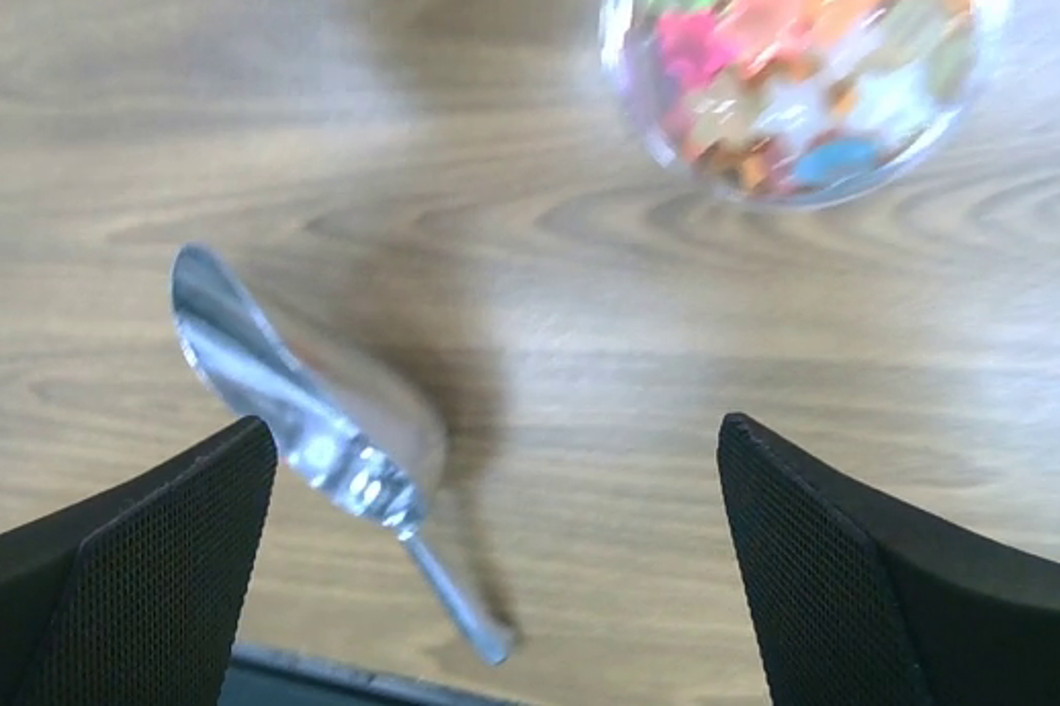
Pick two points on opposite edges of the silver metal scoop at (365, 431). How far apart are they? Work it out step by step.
Physical size ≈ 4.5 cm
Edges: (311, 486), (409, 387)
Size in pixels = √((409 - 311)² + (486 - 387)²) = 139 px
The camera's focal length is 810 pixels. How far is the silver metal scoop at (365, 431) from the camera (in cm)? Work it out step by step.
Distance from the camera = focal length × physical size / size in pixels = 810 × 4.5 / 139 = 26.2 cm
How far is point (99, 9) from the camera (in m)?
0.307
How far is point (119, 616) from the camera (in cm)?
9.4
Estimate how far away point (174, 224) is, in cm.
31.7
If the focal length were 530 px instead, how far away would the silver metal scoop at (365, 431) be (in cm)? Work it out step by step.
Distance from the camera = focal length × physical size / size in pixels = 530 × 4.5 / 139 = 17.2 cm
